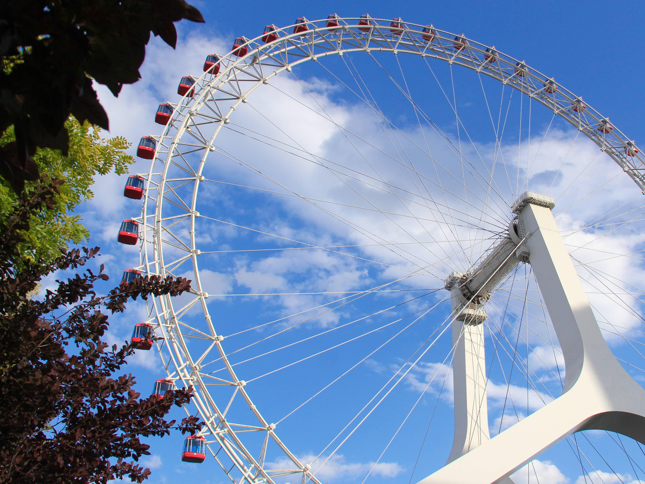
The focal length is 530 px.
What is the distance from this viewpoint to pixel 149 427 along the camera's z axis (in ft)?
13.7

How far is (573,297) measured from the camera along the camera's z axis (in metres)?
10.6

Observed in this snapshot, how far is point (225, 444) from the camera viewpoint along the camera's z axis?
10.6 metres

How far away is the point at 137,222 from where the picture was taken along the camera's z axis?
12.7m

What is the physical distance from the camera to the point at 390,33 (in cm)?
1648

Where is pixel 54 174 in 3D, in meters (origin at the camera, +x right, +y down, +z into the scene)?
(-3.07, -0.77, 6.40)

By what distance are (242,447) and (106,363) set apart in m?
6.85

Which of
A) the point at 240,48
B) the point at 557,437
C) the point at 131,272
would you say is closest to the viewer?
the point at 557,437

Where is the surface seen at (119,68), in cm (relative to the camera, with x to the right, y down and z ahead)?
(-61, -53, 167)

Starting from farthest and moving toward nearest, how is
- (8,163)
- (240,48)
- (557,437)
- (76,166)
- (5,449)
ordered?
1. (240,48)
2. (557,437)
3. (76,166)
4. (5,449)
5. (8,163)

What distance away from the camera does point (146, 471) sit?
424 centimetres

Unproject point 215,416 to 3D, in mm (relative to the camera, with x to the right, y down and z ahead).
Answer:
(-2103, 3452, 10840)

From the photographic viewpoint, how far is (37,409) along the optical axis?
155 inches

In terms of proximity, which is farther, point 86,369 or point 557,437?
point 557,437

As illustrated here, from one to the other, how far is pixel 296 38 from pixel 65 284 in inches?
495

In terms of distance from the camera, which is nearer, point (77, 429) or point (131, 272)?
point (77, 429)

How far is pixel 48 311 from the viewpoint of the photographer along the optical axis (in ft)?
14.2

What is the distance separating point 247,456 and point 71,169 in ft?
21.4

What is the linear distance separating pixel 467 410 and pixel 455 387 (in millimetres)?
745

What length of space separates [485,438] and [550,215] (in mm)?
5726

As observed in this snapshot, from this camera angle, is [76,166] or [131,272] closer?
[76,166]

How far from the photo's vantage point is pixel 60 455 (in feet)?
12.0

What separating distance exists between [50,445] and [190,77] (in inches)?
473
